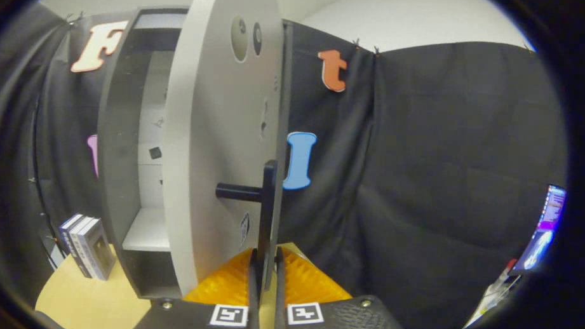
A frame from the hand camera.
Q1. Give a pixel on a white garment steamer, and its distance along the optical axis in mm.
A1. This image doesn't seem to have a white garment steamer in it.

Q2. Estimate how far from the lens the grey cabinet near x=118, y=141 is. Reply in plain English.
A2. The camera is separated from the grey cabinet near x=118, y=141 by 359 mm.

